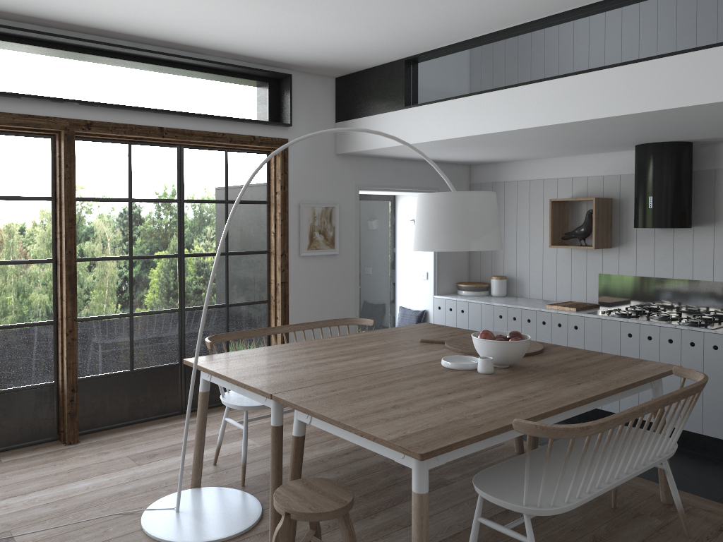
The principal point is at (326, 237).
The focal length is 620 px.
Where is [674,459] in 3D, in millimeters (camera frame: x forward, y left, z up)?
(4381, -2456, -1556)

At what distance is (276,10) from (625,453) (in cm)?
306

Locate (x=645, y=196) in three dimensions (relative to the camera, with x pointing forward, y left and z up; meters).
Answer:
(4.98, -2.55, 0.33)

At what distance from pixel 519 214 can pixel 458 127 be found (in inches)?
84.9

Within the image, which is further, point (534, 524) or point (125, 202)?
point (125, 202)

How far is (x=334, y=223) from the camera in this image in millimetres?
5689

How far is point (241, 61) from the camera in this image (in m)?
5.08

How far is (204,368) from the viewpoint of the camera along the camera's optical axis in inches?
133

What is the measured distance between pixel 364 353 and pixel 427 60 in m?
2.46

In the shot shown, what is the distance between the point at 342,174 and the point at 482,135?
1609 mm

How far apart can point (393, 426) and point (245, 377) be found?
1.01 meters

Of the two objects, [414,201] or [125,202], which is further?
[414,201]

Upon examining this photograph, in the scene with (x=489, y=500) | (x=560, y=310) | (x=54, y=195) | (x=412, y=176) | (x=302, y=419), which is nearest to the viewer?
(x=489, y=500)

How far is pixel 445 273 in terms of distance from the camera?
21.9ft

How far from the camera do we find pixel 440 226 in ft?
9.89

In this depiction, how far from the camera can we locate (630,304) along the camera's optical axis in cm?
550

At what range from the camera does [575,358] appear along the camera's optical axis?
3586 millimetres

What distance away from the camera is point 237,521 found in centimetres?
318

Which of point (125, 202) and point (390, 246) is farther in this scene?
point (390, 246)

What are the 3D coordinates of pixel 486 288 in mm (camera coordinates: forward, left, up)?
(6502, -1683, -536)

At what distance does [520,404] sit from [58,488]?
8.74ft

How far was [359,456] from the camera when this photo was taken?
409cm

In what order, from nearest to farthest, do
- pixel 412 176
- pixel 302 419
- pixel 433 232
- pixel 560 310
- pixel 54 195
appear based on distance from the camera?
pixel 302 419, pixel 433 232, pixel 54 195, pixel 560 310, pixel 412 176
